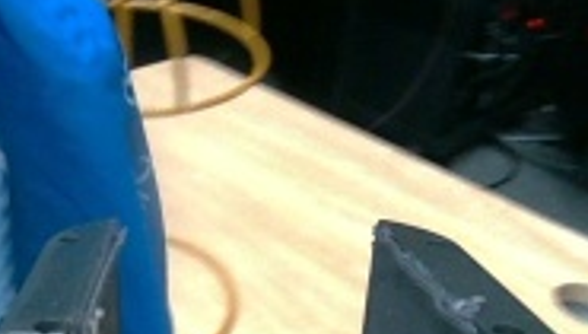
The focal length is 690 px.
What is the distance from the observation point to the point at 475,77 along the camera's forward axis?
197.1 cm

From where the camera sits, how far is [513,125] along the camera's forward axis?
2.24 meters

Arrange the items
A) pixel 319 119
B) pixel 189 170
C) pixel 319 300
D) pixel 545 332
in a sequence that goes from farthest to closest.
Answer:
pixel 319 119
pixel 189 170
pixel 319 300
pixel 545 332

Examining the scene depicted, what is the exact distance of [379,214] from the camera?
0.61 meters

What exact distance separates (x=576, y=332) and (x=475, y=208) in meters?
0.16

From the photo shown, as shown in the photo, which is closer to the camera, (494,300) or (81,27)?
(494,300)

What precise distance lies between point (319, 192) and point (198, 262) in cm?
15.6

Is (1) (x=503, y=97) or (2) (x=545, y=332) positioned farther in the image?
(1) (x=503, y=97)

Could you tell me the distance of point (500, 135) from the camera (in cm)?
220.6

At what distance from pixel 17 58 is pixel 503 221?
54.7cm

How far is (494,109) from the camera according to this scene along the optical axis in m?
2.12

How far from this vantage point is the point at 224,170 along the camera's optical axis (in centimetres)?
64.6

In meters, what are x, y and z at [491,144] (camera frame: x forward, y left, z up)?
(2.153, -0.559, 0.057)

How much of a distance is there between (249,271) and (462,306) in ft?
1.45

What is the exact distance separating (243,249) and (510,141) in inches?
69.82

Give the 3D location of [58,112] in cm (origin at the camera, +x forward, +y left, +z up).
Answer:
(14.1, 4.9, 1.2)

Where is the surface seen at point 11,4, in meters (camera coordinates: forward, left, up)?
(0.133, 0.056, 0.032)

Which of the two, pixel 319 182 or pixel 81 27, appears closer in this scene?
pixel 81 27

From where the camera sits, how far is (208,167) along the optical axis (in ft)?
2.13

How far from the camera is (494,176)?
78.38 inches

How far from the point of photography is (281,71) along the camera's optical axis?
1.87 meters

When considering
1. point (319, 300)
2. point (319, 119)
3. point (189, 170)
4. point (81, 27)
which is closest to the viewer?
point (81, 27)
